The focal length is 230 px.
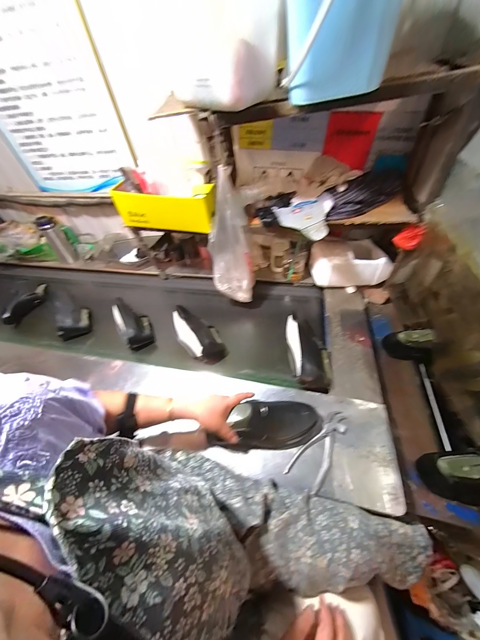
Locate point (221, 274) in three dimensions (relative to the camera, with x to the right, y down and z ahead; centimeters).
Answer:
(-6.7, -16.1, 82.4)

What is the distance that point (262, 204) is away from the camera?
831 mm

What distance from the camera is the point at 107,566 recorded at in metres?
0.18

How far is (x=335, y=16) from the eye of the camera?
380 mm

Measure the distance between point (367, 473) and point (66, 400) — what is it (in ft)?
1.89

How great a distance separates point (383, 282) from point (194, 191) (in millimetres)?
769

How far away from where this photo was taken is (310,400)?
0.60 metres

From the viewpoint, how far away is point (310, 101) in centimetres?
48.5

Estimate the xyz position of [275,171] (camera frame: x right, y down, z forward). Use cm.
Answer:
(13.5, -56.6, 88.3)

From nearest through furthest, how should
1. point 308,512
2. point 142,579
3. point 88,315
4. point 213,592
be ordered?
1. point 142,579
2. point 213,592
3. point 308,512
4. point 88,315

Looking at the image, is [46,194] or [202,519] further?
[46,194]

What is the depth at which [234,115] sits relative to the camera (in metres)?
0.55

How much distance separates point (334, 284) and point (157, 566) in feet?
2.96

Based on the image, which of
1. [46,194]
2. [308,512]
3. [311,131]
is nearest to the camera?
[308,512]

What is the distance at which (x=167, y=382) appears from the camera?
71.0cm

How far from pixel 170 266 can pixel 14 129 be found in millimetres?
781

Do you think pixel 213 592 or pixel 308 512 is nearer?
pixel 213 592

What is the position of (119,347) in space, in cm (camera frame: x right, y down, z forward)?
(-43.6, 10.0, 83.8)

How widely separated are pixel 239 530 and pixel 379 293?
89.0cm

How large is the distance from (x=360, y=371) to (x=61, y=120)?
139.6 cm

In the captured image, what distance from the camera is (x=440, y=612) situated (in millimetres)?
611

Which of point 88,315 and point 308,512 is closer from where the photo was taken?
point 308,512

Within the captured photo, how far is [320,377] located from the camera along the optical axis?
616mm
